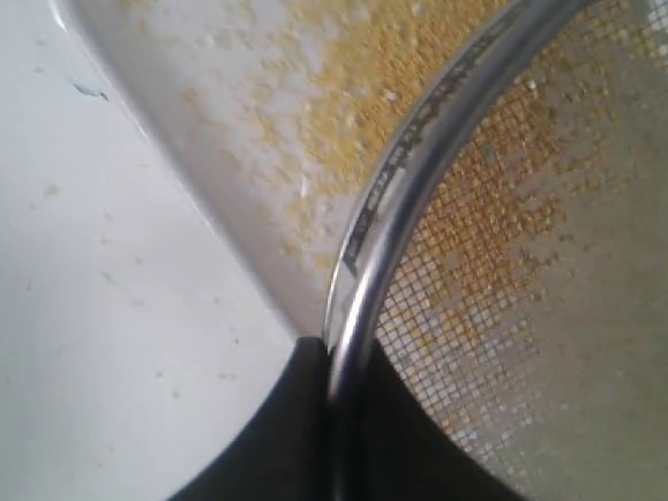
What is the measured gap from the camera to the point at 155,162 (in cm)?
20.4

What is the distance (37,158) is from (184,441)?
122 mm

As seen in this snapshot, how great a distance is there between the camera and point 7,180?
7.90 inches

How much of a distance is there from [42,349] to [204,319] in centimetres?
6.1

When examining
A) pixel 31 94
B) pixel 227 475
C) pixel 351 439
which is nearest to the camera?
pixel 227 475

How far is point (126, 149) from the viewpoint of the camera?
202mm

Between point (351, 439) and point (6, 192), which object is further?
point (6, 192)

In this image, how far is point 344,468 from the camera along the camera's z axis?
9.0cm

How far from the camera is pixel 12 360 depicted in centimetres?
21.8

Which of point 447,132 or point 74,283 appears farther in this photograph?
point 74,283

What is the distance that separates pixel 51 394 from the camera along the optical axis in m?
0.223

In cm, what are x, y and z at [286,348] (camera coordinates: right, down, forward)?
(-1.9, 3.8, 22.6)

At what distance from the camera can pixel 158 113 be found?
198mm

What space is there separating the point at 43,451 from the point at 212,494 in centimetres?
19.8

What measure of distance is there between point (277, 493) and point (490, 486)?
0.025 m

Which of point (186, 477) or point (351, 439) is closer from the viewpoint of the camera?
point (351, 439)

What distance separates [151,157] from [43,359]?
89 mm

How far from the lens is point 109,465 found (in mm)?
233

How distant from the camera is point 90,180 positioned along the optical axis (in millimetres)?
204

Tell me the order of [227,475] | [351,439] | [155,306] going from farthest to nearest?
[155,306], [351,439], [227,475]

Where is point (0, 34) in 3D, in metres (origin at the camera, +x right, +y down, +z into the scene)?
(-0.112, -0.073, 0.189)

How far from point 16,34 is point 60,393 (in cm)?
13.2

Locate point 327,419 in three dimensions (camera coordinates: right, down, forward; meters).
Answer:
(-0.001, 0.027, 0.091)
